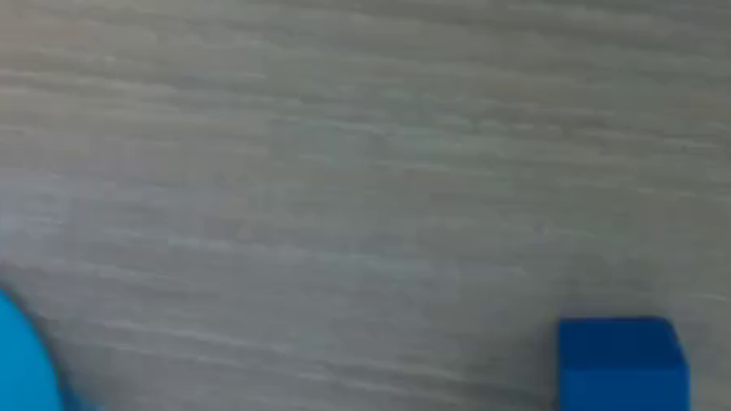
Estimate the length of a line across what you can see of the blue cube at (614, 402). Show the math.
Physical size ≈ 2.5 cm
Opposite edges: (558, 402), (689, 402)
Size in the image = 689 - 558 = 131 px
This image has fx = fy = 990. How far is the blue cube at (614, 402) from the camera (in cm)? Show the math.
Depth = focal length * physical size / size in the image = 990 * 2.5 / 131 = 18.9 cm
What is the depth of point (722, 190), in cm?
21.5
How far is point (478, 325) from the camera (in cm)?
22.3
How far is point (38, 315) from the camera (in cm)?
22.6
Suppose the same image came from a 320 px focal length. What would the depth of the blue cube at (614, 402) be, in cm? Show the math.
Depth = focal length * physical size / size in the image = 320 * 2.5 / 131 = 6.1 cm
